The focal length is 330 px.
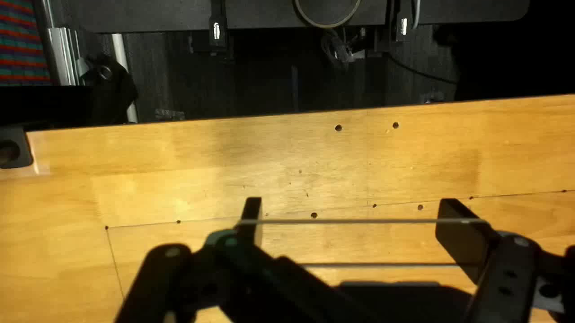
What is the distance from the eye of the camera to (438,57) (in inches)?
45.96

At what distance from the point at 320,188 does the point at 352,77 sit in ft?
2.724

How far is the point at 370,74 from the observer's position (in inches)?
46.33

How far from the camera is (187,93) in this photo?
116.4cm

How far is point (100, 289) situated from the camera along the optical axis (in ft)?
1.507

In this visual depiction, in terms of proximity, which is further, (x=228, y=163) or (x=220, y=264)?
(x=228, y=163)

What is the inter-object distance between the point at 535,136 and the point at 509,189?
8.0 cm

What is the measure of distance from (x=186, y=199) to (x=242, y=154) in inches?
3.78

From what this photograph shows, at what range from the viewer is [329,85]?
1.180m

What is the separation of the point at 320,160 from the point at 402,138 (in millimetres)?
112

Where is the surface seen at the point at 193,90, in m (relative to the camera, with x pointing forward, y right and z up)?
(1.162, -0.337, 0.257)

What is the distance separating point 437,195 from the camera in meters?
0.458

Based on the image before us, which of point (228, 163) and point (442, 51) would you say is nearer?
point (228, 163)

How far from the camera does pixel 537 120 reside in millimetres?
439

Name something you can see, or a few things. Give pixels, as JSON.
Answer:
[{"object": "rubber band", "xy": [359, 220]}]

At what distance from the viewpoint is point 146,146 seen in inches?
16.18

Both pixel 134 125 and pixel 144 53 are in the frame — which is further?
pixel 144 53

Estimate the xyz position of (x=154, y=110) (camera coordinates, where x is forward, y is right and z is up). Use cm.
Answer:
(117.8, -48.1, 19.0)
